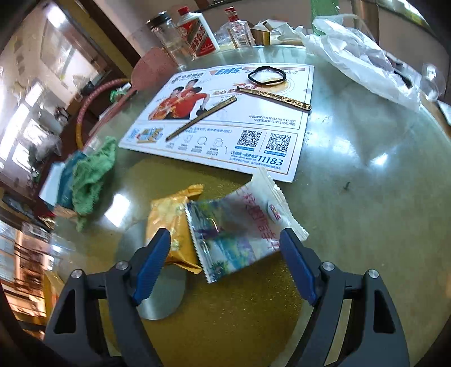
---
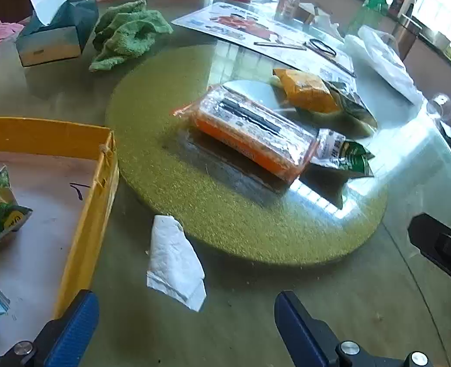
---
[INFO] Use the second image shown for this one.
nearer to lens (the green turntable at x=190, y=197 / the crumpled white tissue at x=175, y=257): crumpled white tissue
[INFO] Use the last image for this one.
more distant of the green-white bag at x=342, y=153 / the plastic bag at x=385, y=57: plastic bag
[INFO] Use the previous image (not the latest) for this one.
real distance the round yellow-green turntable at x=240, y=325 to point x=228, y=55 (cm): 46.2
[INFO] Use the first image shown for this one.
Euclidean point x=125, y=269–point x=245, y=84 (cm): 26.5
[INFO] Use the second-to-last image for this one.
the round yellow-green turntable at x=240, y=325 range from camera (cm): 11.5
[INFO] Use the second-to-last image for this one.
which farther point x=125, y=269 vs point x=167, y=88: point x=167, y=88
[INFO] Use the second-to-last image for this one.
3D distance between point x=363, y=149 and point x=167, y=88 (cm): 37.7
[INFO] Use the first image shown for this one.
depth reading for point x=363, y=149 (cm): 13.6
